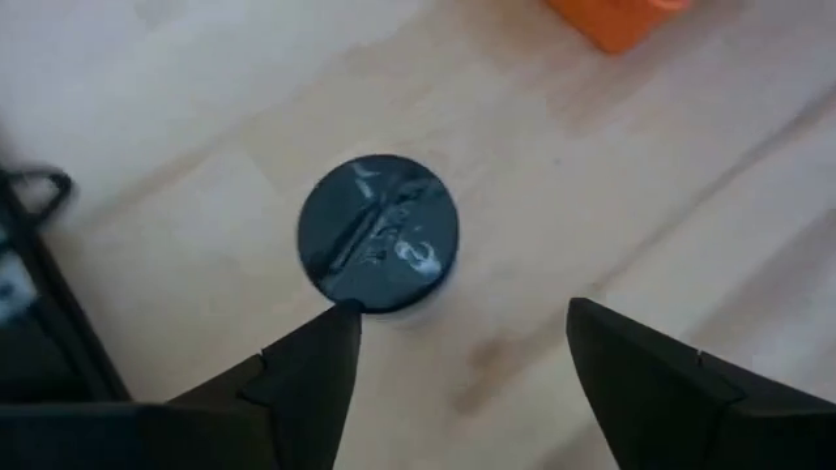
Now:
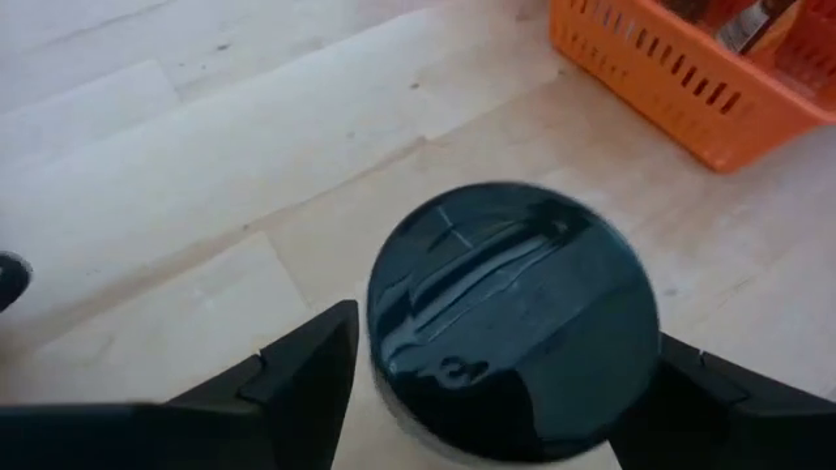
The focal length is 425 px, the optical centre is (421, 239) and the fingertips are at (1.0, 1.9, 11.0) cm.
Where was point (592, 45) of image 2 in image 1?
out of view
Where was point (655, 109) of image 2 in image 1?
[560, 0]
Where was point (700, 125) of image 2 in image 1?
[592, 14]
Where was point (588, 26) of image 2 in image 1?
out of view
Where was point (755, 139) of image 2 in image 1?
[629, 25]
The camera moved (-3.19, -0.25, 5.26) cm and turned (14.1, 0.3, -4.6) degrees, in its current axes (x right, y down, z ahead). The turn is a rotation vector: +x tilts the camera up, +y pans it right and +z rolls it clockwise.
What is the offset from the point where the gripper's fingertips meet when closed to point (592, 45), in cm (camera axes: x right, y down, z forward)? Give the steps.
Match in image 1: out of view, so can't triangulate
Depth by eye ≈ 21.8 cm
Right of the camera ≈ 8.9 cm
Down from the camera ≈ -10.1 cm
Offset = (right, down, depth) - fingertips = (8.9, -10.1, 21.8) - (1.0, 1.9, 11.0) = (7.9, -12.0, 10.8) cm
Between the fingers? no
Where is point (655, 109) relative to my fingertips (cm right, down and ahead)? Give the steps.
Match in image 1: (560, 0)
Lens distortion: small
With the camera's turn undone = (560, 0) rotated by (-14.1, -0.3, 4.6) degrees = (558, 134)
Disparity in x = 558 - 655 = -97 px
Pixels from centre = 558 - 421 = 137 px
Depth = (focal length * move right - pixels from centre * move ahead) / disparity = (425 * (-3.19) - 137 * 5.26) / (-97) = (-1355.75 - 720.62) / (-97) = -2076.37 / (-97) = 21.4 cm
Right of the camera = (x - centre x) * depth / focal length = (655 - 421) * 21.4 / 425 = 11.8 cm
Down from the camera = (y - centre y) * depth / focal length = (109 - 239) * 21.4 / 425 = -6.5 cm
Offset = (right, down, depth) - fingertips = (11.8, -6.5, 21.4) - (1.0, 1.9, 11.0) = (10.8, -8.4, 10.4) cm
Between the fingers? no
